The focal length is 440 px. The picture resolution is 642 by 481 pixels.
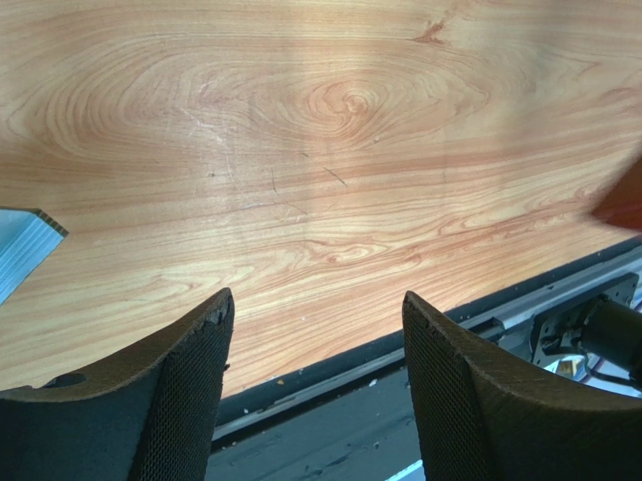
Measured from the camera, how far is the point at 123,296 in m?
0.207

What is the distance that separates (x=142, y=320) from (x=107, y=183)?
0.071 meters

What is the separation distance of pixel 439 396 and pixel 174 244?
153 mm

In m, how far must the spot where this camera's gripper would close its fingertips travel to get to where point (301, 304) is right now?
0.121

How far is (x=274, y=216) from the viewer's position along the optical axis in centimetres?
23.7

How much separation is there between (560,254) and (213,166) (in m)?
0.362

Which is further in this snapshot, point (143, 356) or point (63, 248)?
point (63, 248)

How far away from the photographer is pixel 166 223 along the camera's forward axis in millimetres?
206

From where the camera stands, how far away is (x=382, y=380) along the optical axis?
1.103ft

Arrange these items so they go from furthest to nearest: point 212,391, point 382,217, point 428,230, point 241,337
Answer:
point 428,230, point 382,217, point 241,337, point 212,391

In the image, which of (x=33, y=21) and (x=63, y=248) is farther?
(x=63, y=248)

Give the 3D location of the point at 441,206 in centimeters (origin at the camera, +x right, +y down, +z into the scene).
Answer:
(8.5, -2.4, 30.7)

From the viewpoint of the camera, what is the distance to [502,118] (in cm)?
30.9

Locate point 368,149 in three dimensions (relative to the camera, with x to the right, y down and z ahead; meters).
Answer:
(0.028, -0.053, 0.255)

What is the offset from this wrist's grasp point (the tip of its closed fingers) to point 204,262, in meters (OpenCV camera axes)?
(-0.059, -0.009, 0.075)

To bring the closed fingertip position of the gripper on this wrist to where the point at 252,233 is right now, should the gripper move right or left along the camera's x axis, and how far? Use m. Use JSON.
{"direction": "left", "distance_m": 0.035}

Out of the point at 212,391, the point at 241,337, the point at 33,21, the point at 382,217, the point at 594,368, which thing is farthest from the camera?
the point at 594,368

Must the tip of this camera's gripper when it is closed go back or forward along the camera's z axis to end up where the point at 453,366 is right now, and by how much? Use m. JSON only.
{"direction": "back", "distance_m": 0.059}

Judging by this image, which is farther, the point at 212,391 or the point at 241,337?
the point at 241,337

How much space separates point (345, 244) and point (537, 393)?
20.7 cm

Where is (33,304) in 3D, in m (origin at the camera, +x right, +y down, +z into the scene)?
(-0.125, 0.028, 0.186)

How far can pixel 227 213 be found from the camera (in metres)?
0.221

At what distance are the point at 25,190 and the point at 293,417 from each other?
21.4cm

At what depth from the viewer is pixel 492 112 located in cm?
30.2

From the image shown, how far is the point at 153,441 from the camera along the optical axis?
76mm

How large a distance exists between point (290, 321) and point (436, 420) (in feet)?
0.564

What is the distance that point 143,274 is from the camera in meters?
0.209
